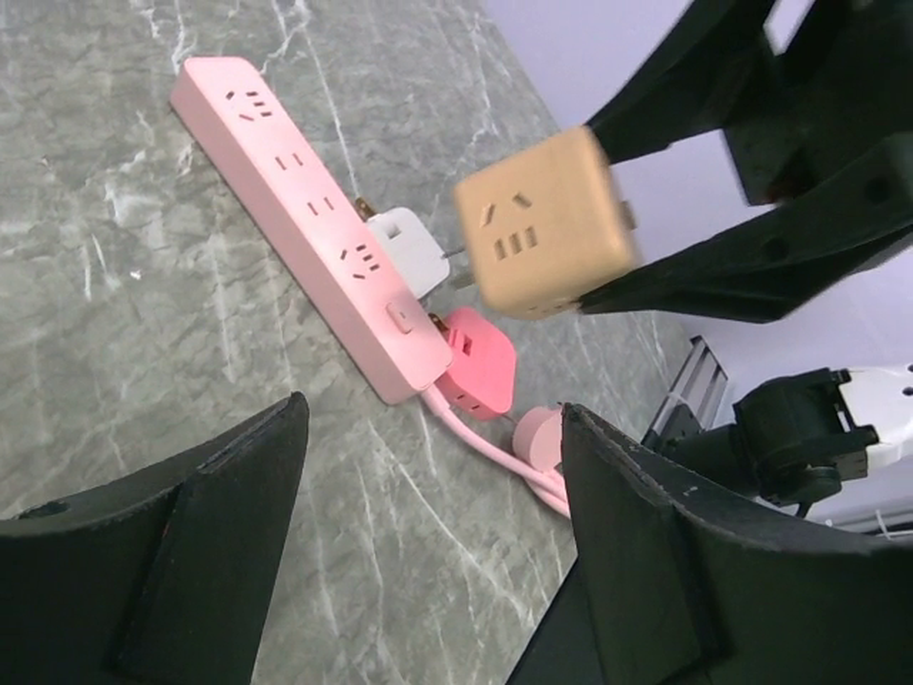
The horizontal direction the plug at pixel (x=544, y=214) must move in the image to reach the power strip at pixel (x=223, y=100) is left.
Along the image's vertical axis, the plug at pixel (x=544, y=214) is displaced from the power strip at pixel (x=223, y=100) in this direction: down.
